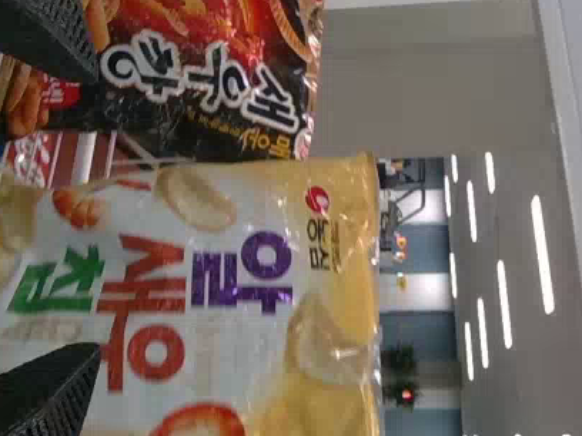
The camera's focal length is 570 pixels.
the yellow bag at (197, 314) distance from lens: 11.3 in.
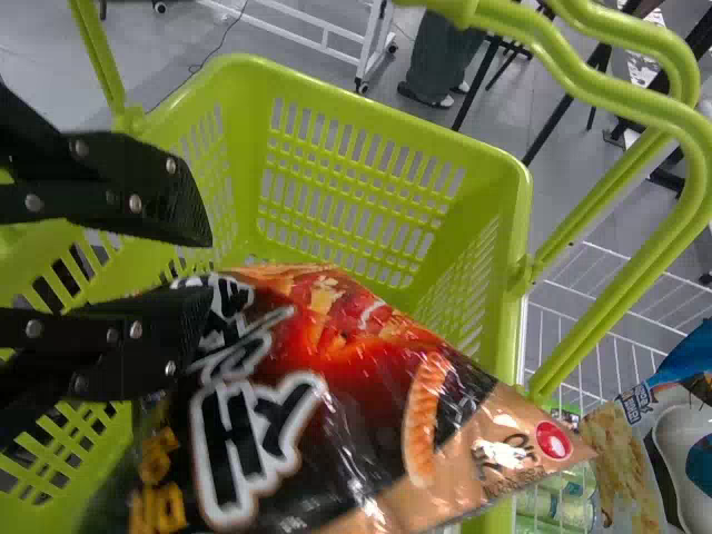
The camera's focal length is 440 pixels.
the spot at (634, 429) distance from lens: 15.2 in.
